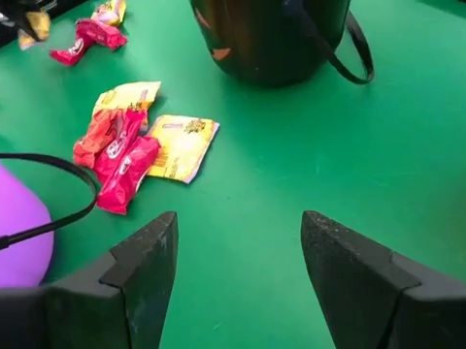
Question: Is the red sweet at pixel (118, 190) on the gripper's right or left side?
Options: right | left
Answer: left

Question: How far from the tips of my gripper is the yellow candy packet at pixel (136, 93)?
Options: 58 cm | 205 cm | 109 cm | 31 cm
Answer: 31 cm

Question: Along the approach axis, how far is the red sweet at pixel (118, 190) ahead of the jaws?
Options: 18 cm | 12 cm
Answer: 18 cm

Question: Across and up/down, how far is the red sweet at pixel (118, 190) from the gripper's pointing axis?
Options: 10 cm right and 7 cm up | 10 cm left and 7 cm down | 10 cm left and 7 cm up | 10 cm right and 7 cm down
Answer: 10 cm left and 7 cm down

